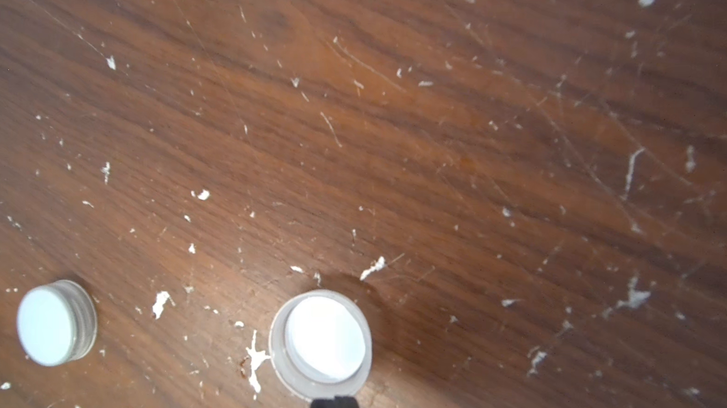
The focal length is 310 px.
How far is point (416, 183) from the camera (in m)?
0.124
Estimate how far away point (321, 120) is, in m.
0.132
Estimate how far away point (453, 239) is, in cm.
12.1
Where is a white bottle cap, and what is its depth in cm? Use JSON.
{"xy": [56, 310], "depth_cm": 15.9}
